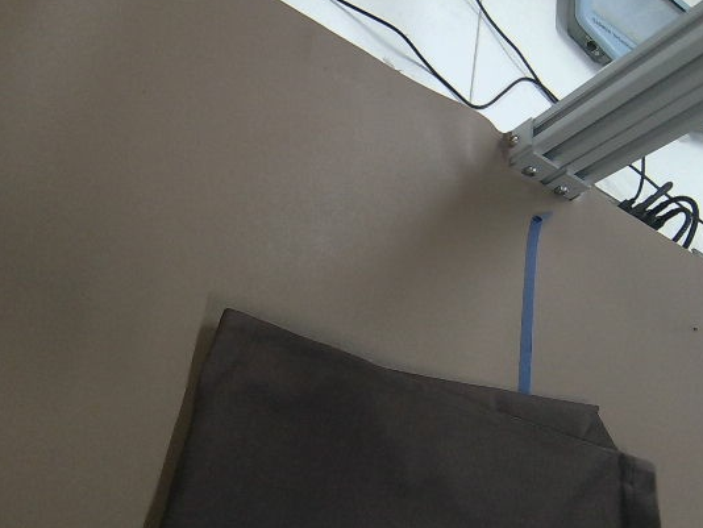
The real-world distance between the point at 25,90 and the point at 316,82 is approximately 17.0cm.
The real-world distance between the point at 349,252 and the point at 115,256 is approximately 13.2cm.
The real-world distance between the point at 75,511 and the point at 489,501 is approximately 22.0cm.
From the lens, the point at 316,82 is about 39.2cm away.
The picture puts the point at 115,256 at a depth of 28.6cm.
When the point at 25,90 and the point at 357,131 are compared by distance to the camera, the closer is the point at 25,90.
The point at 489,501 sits 34.7cm from the camera.
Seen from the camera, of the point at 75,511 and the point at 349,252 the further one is the point at 349,252.
